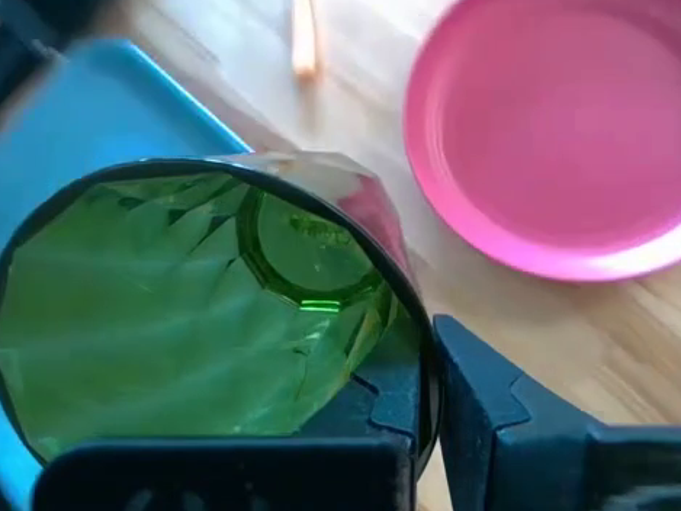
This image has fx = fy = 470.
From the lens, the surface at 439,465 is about 33.6 cm away.
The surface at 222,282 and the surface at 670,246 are 28.7 cm apart.
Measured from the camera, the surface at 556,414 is 6.1 cm away.
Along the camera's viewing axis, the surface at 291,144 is 41.6 cm out.
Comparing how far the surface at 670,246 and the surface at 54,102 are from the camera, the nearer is the surface at 670,246.
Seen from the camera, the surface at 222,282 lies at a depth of 14.7 cm.
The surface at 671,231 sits 29.6 cm from the camera.
